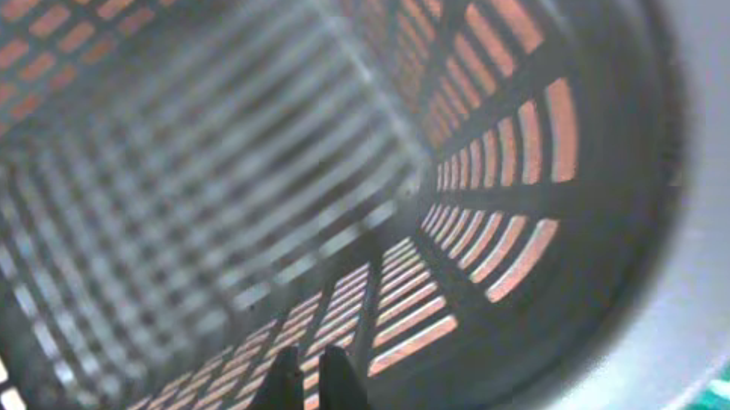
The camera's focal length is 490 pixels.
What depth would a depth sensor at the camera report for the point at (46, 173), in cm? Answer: 36.5 cm.
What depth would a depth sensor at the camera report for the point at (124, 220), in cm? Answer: 36.0 cm.
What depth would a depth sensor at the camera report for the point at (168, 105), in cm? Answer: 35.6 cm.
